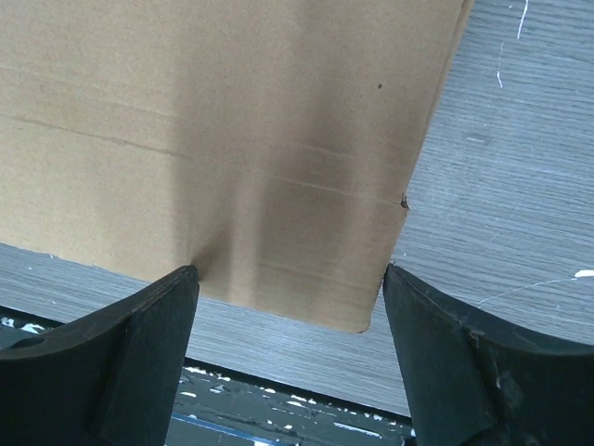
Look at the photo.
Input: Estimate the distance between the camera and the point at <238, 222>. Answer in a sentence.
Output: The camera is 137 mm from the point at <238, 222>.
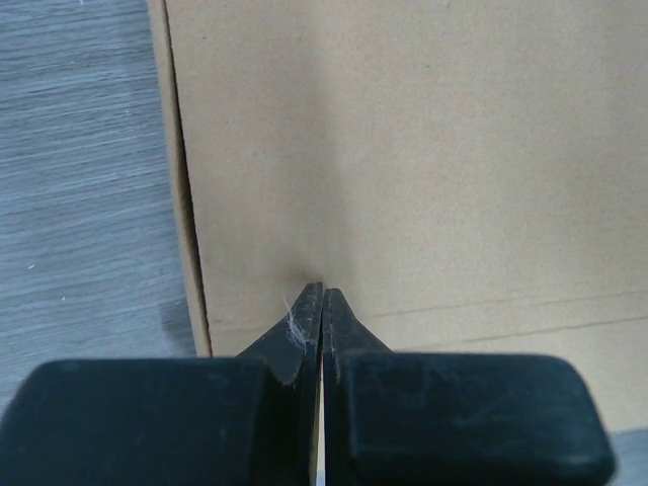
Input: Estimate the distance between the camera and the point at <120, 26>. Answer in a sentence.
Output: The camera is 187 mm from the point at <120, 26>.
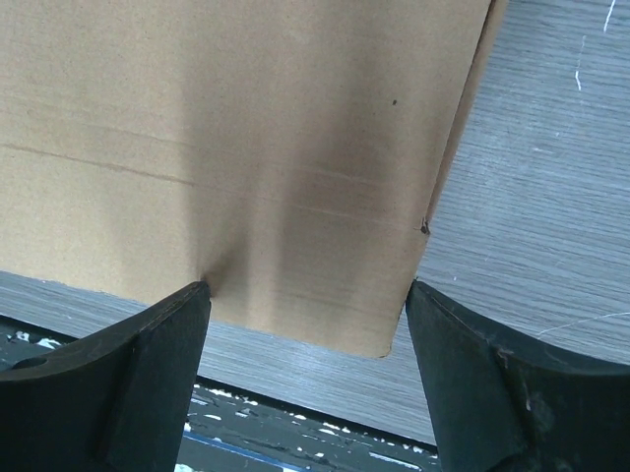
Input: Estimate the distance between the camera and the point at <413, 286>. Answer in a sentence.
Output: The camera is 137 mm from the point at <413, 286>.
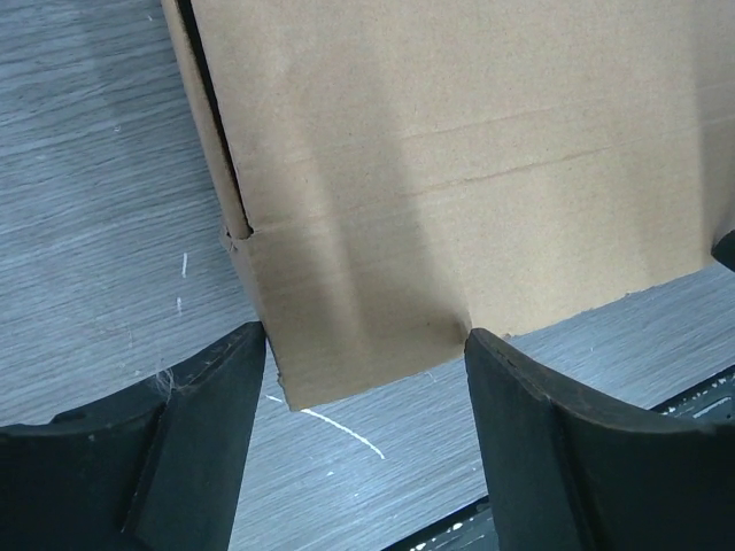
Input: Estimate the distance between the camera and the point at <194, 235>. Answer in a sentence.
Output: The camera is 189 mm from the point at <194, 235>.
